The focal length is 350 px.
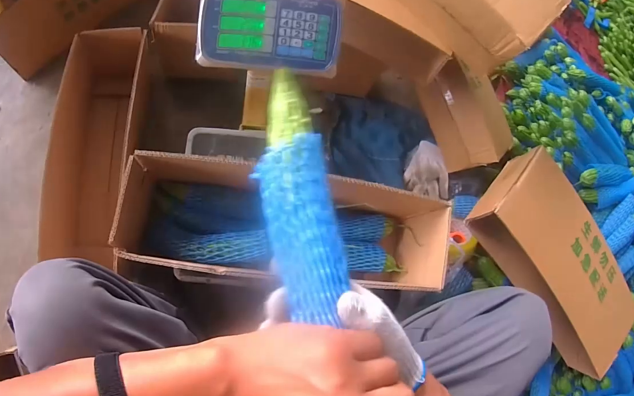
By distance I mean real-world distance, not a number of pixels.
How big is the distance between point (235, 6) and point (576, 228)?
0.785m

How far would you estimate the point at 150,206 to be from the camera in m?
0.608

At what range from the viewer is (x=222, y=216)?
24.01 inches

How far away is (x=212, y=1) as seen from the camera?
19.72 inches

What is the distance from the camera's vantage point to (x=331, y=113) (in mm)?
889

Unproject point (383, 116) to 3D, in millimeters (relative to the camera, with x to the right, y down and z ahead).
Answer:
(183, -220, 924)

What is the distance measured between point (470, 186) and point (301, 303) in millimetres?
793

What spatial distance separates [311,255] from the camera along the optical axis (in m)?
0.274

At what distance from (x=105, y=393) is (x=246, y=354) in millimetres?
107

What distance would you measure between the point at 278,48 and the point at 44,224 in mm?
526

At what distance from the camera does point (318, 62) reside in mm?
573

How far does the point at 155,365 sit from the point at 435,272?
0.513 metres

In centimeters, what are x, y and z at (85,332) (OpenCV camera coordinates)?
(-18.7, 10.7, 22.3)

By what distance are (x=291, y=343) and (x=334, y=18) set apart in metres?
0.529

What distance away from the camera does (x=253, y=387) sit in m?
0.213

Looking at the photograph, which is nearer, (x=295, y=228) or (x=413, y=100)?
(x=295, y=228)

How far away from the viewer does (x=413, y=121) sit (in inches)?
37.17

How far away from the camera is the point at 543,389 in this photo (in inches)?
27.31

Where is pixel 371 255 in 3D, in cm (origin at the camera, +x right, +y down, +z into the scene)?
(11.4, 11.6, 71.1)
